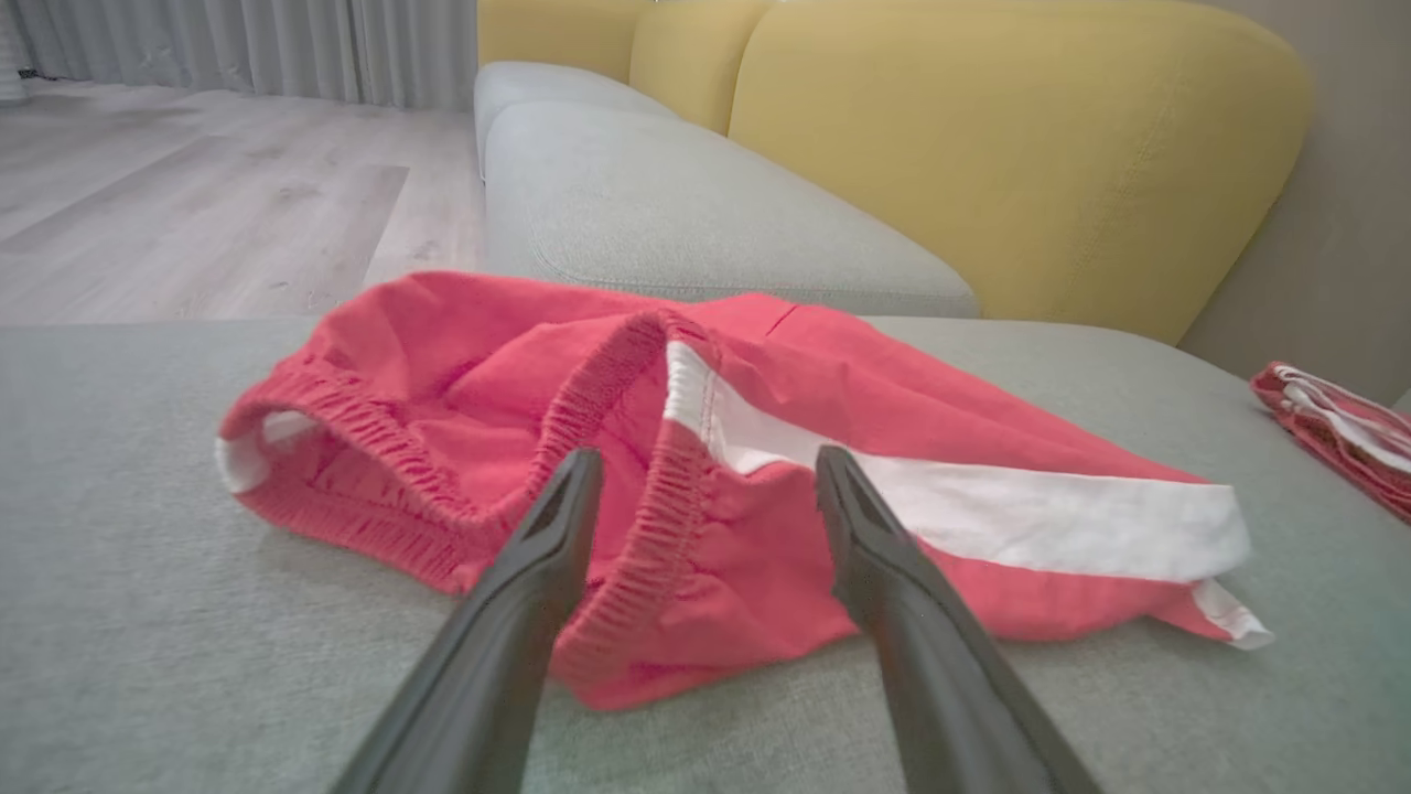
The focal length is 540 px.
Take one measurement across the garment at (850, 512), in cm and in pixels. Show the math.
True span ~ 32.1 cm
Edge pixels: (221, 468), (1247, 541)
Apparent span = sqrt((1247 - 221)**2 + (541 - 468)**2) = 1029 px
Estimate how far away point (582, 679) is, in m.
0.124
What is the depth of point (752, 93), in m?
1.312
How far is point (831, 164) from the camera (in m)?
1.013
